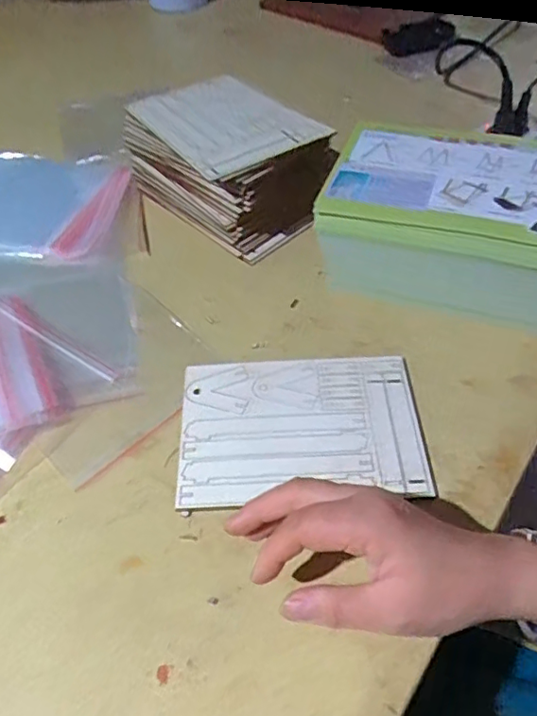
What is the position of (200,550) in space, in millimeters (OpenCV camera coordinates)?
(-45, 128, 383)

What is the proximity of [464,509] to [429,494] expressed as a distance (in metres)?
0.025

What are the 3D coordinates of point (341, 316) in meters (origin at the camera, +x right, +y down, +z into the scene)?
(0.066, -0.037, 0.520)

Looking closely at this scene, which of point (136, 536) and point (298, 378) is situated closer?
point (136, 536)

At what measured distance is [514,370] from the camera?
474mm

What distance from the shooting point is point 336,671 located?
33.1 cm

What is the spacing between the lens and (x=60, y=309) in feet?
1.756

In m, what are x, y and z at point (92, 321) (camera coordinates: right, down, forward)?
(-0.161, -0.033, 0.524)

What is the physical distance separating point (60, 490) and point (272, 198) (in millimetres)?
330

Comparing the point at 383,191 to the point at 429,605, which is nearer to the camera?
the point at 429,605

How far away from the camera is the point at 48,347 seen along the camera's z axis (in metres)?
0.501

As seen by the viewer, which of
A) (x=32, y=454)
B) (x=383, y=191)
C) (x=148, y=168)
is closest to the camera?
(x=32, y=454)

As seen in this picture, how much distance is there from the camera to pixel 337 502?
1.067 ft

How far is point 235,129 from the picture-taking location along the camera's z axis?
0.563 metres

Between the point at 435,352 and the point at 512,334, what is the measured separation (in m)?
0.071

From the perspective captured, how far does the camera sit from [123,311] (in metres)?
0.528

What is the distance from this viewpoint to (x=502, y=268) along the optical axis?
455mm

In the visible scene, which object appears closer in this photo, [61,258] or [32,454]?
[32,454]

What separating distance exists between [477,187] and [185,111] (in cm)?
29.5

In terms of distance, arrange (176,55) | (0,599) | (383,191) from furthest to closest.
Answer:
(176,55), (383,191), (0,599)

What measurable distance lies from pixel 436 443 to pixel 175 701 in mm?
242

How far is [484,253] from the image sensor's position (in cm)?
44.8

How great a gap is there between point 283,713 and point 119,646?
106mm
